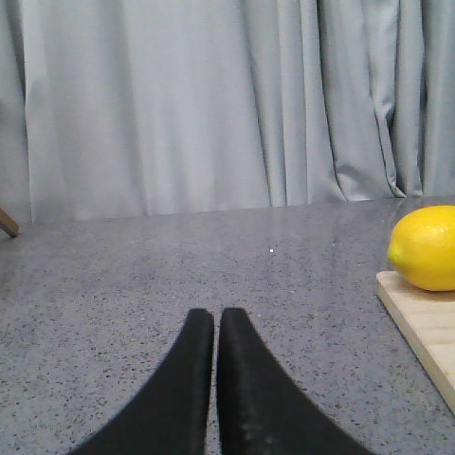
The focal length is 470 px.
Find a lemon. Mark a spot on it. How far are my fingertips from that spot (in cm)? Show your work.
Where the fingertips would meet: at (216, 341), depth: about 11.6 cm
Lemon: at (445, 246), depth: about 33.2 cm
Ahead = object depth - fingertip depth = 33.2 - 11.6 = 21.6 cm
Right of the fingertips: about 16.1 cm
Down from the fingertips: about -0.6 cm
Total distance = sqrt(ahead^2 + right^2 + down^2) = sqrt(21.6^2 + 16.1^2 + (-0.6)^2) = 26.9 cm
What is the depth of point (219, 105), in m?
0.693
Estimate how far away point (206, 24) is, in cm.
66.2
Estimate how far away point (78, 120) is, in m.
0.699
